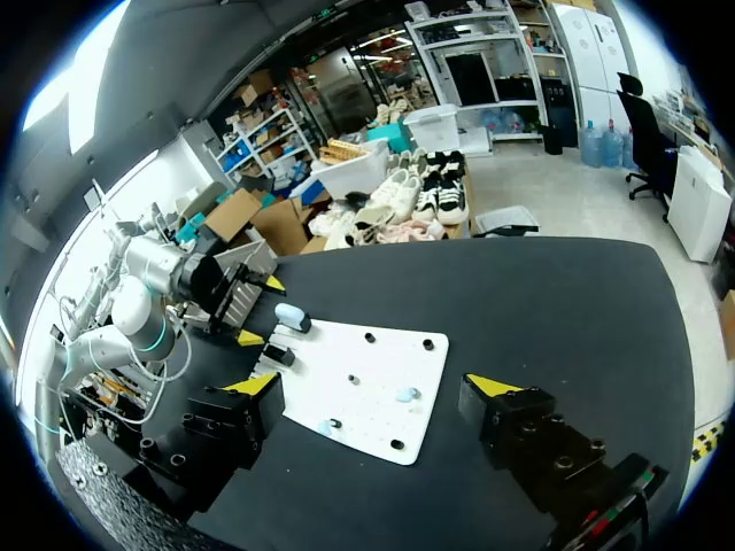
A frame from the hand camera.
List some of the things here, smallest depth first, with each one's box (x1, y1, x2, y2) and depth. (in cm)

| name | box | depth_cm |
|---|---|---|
| white board | [252, 320, 449, 465] | 27.2 |
| black and white sneaker | [436, 177, 469, 225] | 78.0 |
| black and white sneaker | [411, 171, 442, 222] | 84.8 |
| white shoe | [390, 177, 421, 225] | 91.8 |
| white plastic bin | [404, 104, 461, 152] | 108.9 |
| white plastic bin | [311, 139, 389, 200] | 113.8 |
| cardboard box | [204, 189, 261, 243] | 126.5 |
| cardboard box | [260, 145, 283, 164] | 331.6 |

